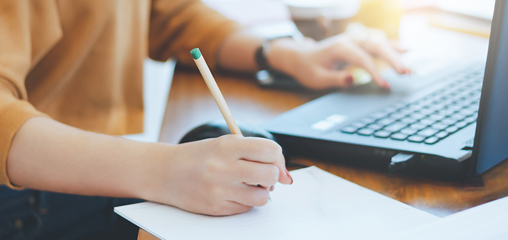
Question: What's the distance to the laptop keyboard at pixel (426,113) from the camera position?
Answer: Approx. 61.9 centimetres.

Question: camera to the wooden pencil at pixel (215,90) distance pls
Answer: Approx. 48.4 centimetres.

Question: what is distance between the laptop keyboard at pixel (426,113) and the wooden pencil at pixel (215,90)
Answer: Approx. 27.5 centimetres.

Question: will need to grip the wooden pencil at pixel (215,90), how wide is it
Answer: Approx. 0.8 centimetres.

